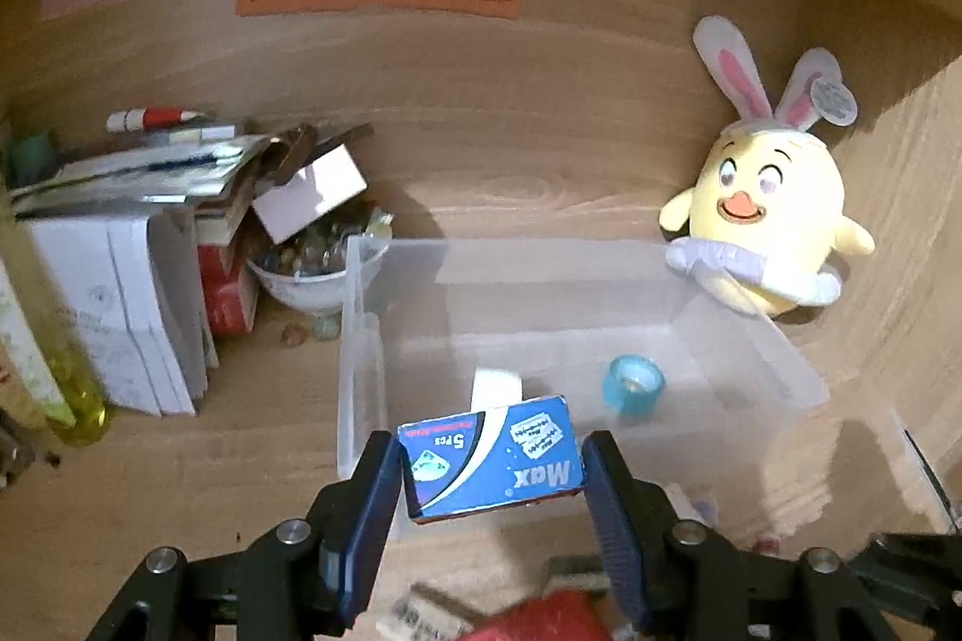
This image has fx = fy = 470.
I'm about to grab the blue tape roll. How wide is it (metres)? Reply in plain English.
The width of the blue tape roll is 0.037 meters.
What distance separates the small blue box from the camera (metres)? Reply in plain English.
The image puts the small blue box at a depth of 0.110 meters.
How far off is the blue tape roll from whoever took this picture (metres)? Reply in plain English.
The blue tape roll appears at a camera distance of 0.291 meters.
